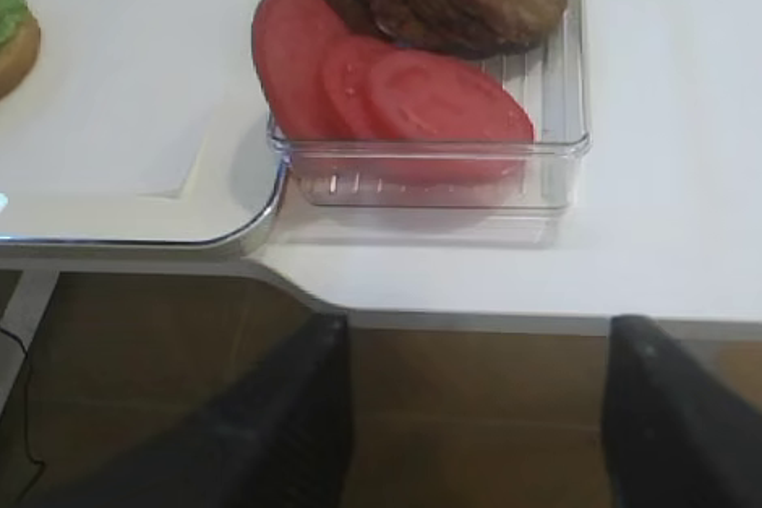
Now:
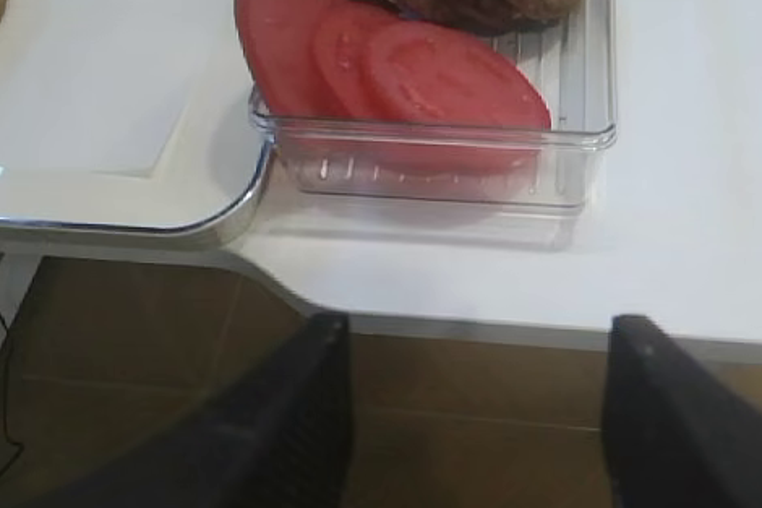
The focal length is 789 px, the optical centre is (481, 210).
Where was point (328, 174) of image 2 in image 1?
[337, 189]
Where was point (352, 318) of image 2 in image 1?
[364, 315]
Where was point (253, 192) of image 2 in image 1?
[272, 207]
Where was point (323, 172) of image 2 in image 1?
[332, 187]
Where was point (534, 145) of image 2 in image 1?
[520, 155]
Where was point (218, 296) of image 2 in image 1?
[227, 312]
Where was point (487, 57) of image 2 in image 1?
[476, 79]
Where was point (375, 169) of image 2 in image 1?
[379, 183]
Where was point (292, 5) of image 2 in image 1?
[301, 41]
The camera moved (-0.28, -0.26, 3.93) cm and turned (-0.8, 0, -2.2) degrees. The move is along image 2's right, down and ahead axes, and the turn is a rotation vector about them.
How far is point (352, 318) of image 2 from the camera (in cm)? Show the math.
Same point in image 1: (364, 315)
Lens distortion: small
Without the rotation = (364, 315) rotated by (0.8, 0, 2.2) degrees = (360, 299)
Parallax in y = 299 - 318 = -19 px
Pixels from centre = 299 - 210 = 89 px
Depth = (focal length * move down - pixels from centre * move ahead) / parallax = (789 * (-0.26) - 89 * 3.93) / (-19) = (-205.14 - 349.77) / (-19) = -554.91 / (-19) = 29.2 cm
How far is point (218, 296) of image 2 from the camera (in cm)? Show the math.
Same point in image 1: (227, 312)
Lens distortion: small
Without the rotation = (227, 312) rotated by (0.8, 0, 2.2) degrees = (224, 291)
Parallax in x = 224 - 218 = 6 px, too small to triangulate
Depth by eye ≈ 121.0 cm
